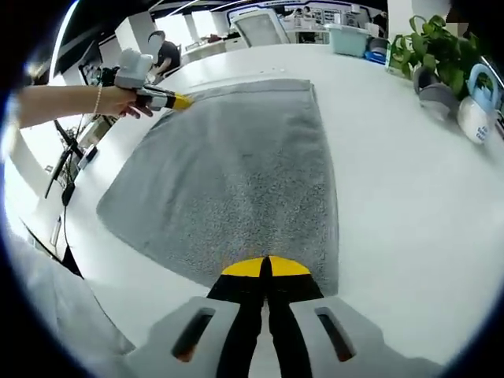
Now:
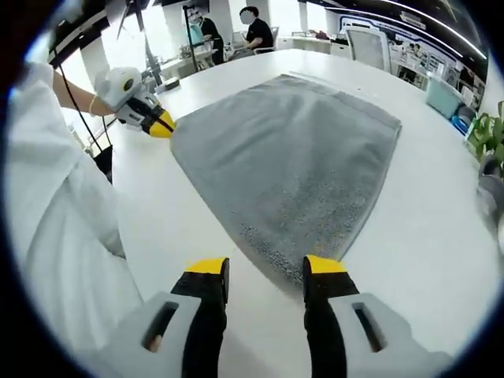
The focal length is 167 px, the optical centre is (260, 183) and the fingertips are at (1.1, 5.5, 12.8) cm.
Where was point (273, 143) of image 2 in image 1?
[202, 170]
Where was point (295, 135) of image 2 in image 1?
[217, 150]
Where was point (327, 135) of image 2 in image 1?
[249, 131]
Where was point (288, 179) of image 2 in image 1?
[236, 201]
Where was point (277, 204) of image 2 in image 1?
[242, 234]
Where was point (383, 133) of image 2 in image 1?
[300, 100]
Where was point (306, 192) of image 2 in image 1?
[262, 204]
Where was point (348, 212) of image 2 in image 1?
[314, 198]
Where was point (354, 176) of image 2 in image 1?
[298, 158]
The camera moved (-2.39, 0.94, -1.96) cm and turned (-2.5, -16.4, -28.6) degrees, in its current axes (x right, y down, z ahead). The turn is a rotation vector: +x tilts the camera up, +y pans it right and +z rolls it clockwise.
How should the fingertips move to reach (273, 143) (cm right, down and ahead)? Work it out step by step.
Match in image 1: (202, 170)
Lens distortion: too large to triangulate
Depth: about 21.3 cm
Right of the camera = (x - centre x) * depth / focal length = (273 - 260) * 21.3 / 167 = 1.7 cm
Down from the camera = (y - centre y) * depth / focal length = (143 - 183) * 21.3 / 167 = -5.1 cm
Offset = (right, down, depth) - fingertips = (1.7, -5.1, 21.3) - (1.1, 5.5, 12.8) = (0.6, -10.6, 8.5) cm
Between the fingers? no
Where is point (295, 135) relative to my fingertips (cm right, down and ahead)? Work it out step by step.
Match in image 1: (217, 150)
Lens distortion: too large to triangulate
Depth: about 22.0 cm
Right of the camera: about 4.8 cm
Down from the camera: about -6.7 cm
Offset = (right, down, depth) - fingertips = (4.8, -6.7, 22.0) - (1.1, 5.5, 12.8) = (3.7, -12.2, 9.2) cm
Between the fingers? no
